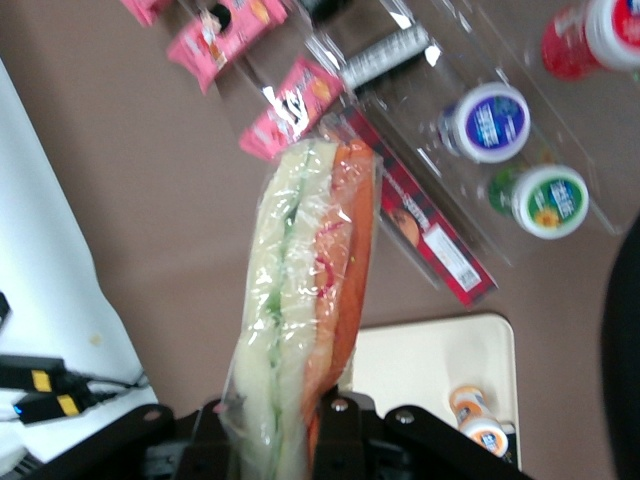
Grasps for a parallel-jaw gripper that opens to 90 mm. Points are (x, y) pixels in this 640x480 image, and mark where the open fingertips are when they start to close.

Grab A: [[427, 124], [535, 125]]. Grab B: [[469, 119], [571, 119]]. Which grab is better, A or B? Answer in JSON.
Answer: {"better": "A", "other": "finger_hits_object"}

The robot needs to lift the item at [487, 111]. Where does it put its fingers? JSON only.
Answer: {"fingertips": [[479, 172], [482, 75]]}

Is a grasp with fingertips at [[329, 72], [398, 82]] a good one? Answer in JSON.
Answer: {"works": false, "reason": "slips"}

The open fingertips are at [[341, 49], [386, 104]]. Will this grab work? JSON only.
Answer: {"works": true}

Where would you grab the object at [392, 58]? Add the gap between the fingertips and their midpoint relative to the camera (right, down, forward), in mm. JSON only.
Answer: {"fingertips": [[368, 37], [395, 94]], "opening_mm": 55, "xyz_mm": [52, -156, 343]}

